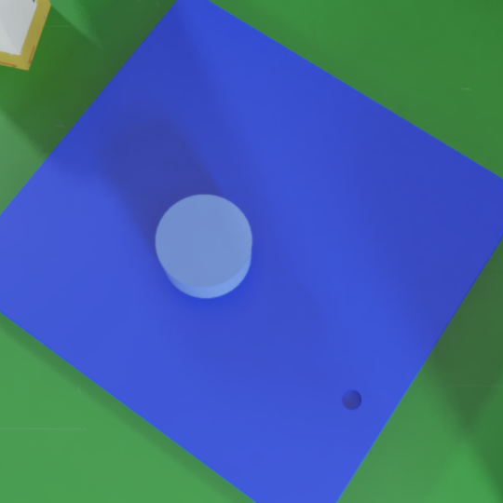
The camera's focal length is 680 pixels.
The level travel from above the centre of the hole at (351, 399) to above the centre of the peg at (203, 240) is 9 cm.
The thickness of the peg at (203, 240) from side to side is 4 cm.
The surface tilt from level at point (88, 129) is 0°.
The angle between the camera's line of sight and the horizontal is 75°.
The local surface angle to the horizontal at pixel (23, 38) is 90°.
